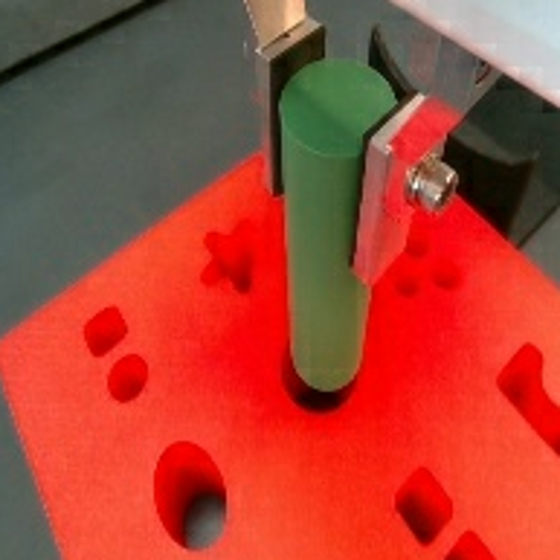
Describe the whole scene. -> A gripper holds a green cylinder between its two jaws, with the cylinder's lower end at a round hole in a red board. The board has other cutouts of various shapes, including an oval and a star-like one. A dark grey surface is visible around the board.
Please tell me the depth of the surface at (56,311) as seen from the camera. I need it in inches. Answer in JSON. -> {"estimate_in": 8.9}
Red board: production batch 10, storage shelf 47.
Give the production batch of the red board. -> Batch 10
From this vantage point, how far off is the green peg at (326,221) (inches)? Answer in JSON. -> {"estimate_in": 5.0}
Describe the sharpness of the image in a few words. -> Slightly soft and low resolution
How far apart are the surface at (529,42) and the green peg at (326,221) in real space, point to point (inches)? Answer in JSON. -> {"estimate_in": 2.6}
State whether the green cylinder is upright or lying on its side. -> Upright
